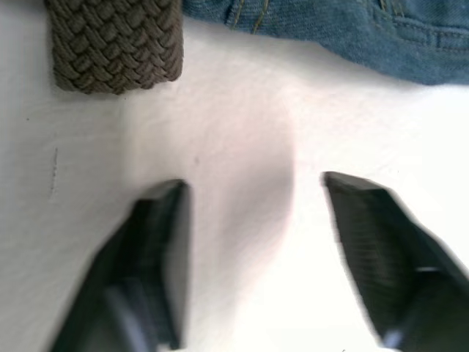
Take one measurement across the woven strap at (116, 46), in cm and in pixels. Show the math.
Physical size ≈ 3.9 cm
Endpoints: (53, 46), (182, 46)
Apparent size = 182 - 53 = 129 px
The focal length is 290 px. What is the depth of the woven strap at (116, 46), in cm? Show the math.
Depth = focal length · physical size / apparent size = 290 · 3.9 / 129 = 8.8 cm
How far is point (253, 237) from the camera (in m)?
0.11
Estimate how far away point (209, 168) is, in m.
0.11
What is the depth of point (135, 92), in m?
0.10
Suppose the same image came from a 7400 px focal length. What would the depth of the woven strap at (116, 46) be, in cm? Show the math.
Depth = focal length · physical size / apparent size = 7400 · 3.9 / 129 = 223.7 cm
